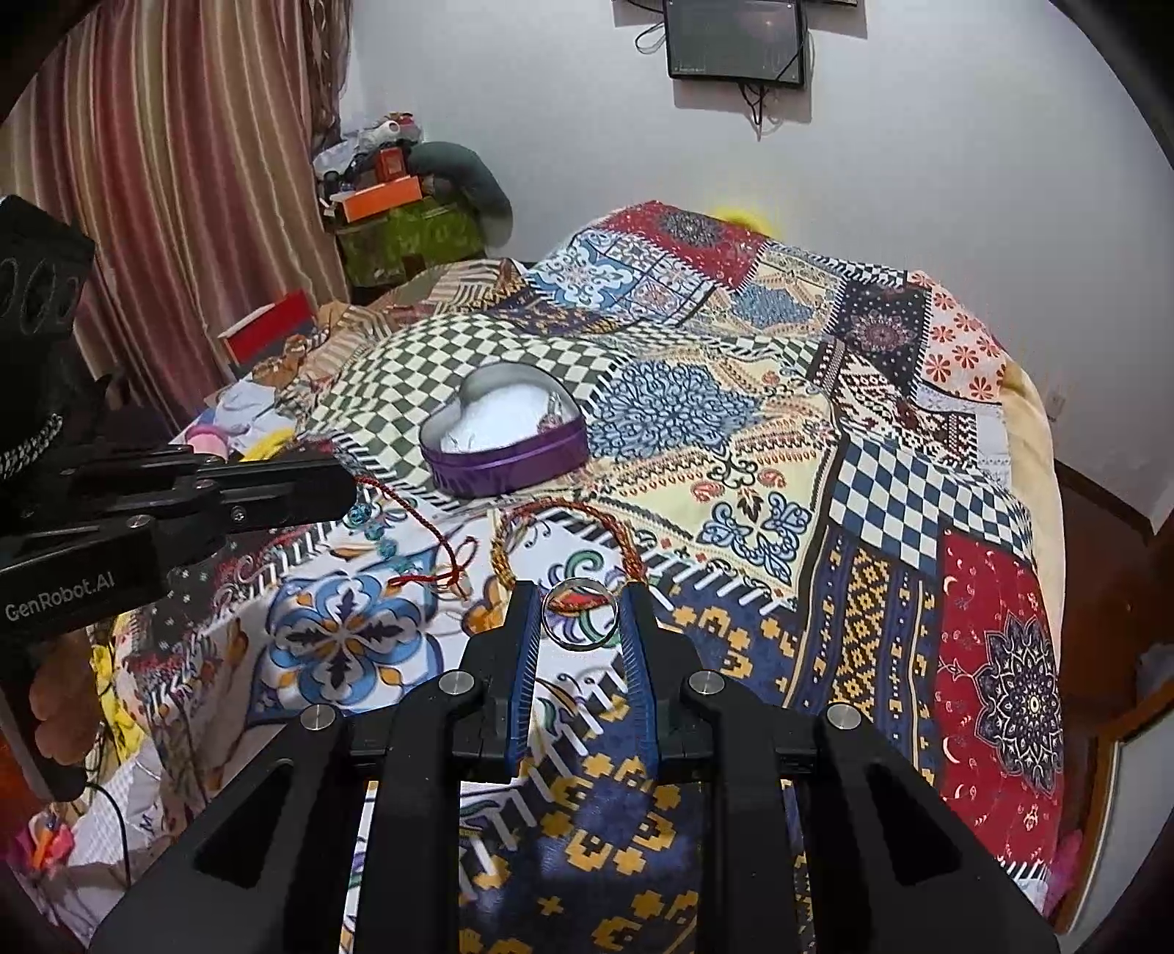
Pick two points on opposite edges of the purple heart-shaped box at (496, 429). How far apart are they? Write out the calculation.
Real span ≈ 9.6 cm
Opposite edges: (424, 457), (574, 401)
Span in pixels = sqrt((574 - 424)^2 + (457 - 401)^2) = 160 px
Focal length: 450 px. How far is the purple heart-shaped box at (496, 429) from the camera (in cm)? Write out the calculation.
Depth = focal length * real span / span in pixels = 450 * 9.6 / 160 = 27.0 cm
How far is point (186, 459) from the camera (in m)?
0.11
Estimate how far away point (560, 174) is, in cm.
134.2
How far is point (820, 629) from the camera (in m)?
0.17
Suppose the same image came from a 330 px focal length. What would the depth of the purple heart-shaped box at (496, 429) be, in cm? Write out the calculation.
Depth = focal length * real span / span in pixels = 330 * 9.6 / 160 = 19.8 cm
